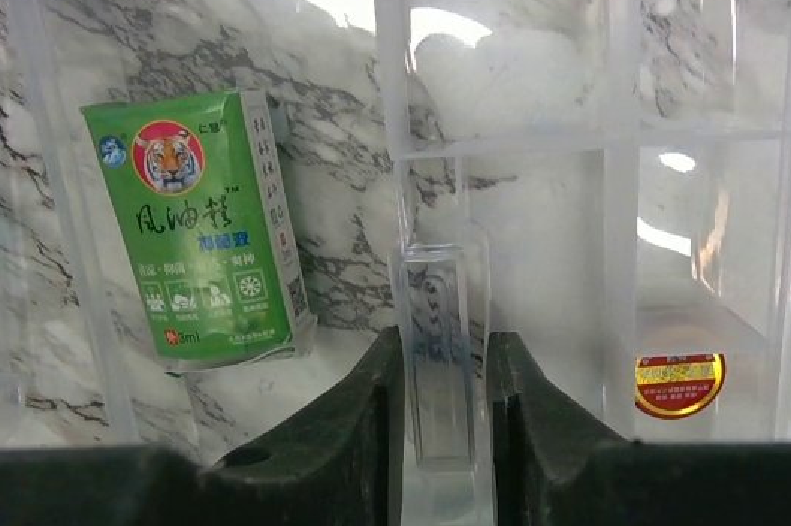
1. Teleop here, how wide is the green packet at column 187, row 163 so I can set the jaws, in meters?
About 0.035 meters, judging by the image.
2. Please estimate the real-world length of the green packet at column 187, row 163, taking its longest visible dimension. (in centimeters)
About 5.7 centimeters.
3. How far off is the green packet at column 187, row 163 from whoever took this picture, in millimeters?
119 millimeters or so.
